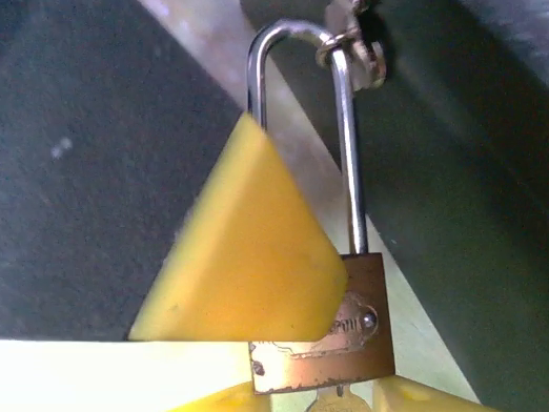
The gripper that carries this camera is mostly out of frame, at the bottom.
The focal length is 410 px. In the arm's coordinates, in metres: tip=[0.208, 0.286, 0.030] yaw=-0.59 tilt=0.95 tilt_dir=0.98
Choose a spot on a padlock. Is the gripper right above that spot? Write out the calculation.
Padlock: at (354, 353)
Where the gripper would land: (321, 396)
Gap right in the image ≈ 0.007 m
Gap up in the image ≈ 0.005 m
Image right, in the arm's axes = (cos(yaw), sin(yaw)) = (cos(-0.59), sin(-0.59)) = (0.831, -0.556)
Image up, in the arm's axes = (-sin(yaw), cos(yaw)) = (0.556, 0.831)
Move = gap right · image right + gap up · image up = 0.007 · (0.831, -0.556) + 0.005 · (0.556, 0.831) = (0.009, 0.000) m
New position = tip + move = (0.208, 0.286) + (0.009, 0.000) = (0.217, 0.286) m
Length of the move = √(0.009² + 0.000²) = 0.009 m
Lined up (within 0.02 m)? 0.009 < 0.02, so yes
